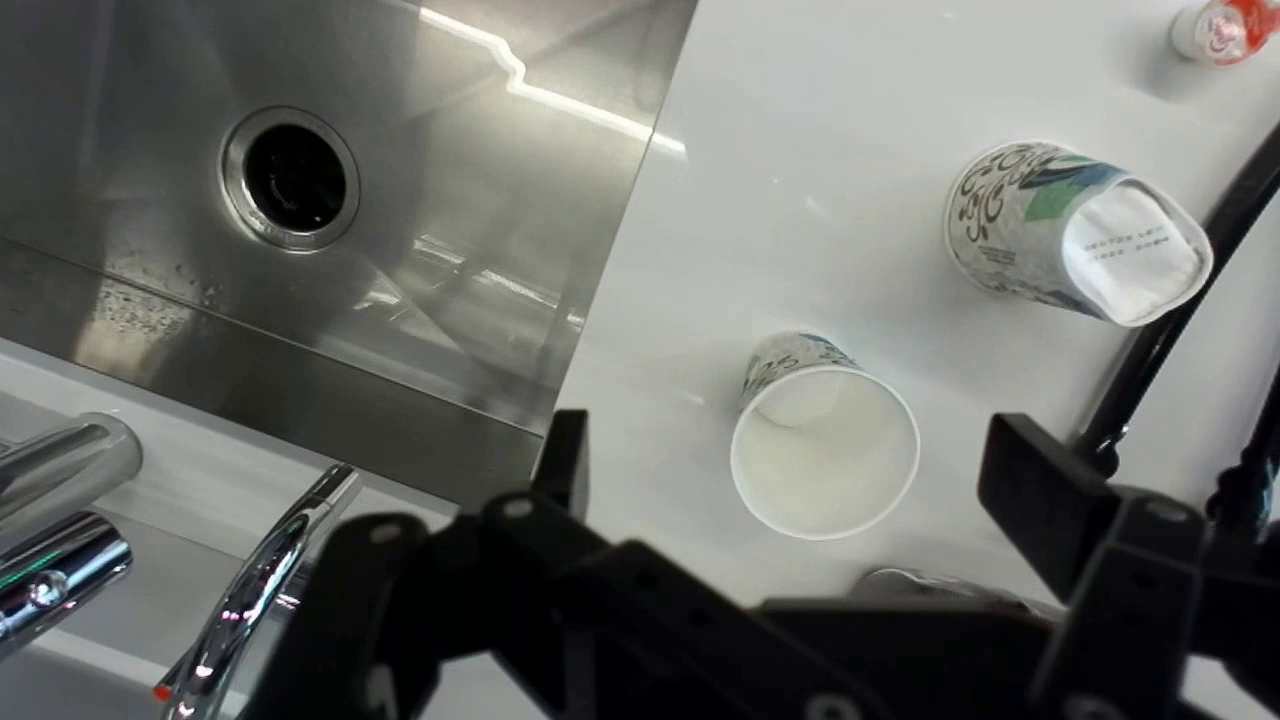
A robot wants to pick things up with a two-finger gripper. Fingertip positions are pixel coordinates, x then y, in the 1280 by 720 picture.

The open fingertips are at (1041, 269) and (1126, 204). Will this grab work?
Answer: No

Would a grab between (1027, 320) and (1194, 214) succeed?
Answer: Yes

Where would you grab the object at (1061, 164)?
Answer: [[1037, 320], [1129, 144]]

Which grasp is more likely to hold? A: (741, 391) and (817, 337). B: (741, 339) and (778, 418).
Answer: B

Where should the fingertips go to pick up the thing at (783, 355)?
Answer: [[773, 316], [797, 408]]

